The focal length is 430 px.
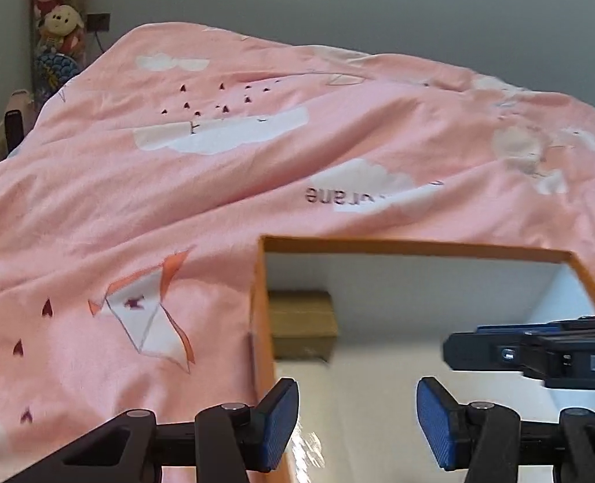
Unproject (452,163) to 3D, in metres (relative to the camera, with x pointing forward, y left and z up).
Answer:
(0.536, -0.199, 0.105)

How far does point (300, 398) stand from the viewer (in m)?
0.29

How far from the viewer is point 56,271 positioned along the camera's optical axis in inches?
12.72

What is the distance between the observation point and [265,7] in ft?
5.51

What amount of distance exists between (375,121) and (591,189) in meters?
0.52

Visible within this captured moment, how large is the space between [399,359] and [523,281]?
0.14m

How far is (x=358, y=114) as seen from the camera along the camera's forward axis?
1.717 feet

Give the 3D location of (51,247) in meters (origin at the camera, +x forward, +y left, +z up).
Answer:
(0.346, 0.222, 0.001)

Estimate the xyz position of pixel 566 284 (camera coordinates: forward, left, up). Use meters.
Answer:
(0.340, -0.244, -0.035)

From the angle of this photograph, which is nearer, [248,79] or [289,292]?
[289,292]

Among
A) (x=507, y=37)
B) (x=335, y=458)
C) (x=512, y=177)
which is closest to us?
(x=335, y=458)

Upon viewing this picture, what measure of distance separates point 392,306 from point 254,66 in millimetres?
561

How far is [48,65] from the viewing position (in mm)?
1503

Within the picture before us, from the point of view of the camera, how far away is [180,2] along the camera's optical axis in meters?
1.63

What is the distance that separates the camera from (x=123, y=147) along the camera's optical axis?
0.45 meters

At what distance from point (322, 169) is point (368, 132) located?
0.09 metres

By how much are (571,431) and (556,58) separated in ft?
7.60

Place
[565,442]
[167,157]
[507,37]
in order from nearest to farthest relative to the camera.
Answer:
[565,442] → [167,157] → [507,37]

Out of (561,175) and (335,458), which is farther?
(561,175)

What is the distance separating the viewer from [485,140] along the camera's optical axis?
0.58 meters

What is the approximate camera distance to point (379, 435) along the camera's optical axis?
11.80 inches

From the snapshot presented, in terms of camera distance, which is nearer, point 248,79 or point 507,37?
point 248,79

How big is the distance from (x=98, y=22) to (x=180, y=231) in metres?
1.78
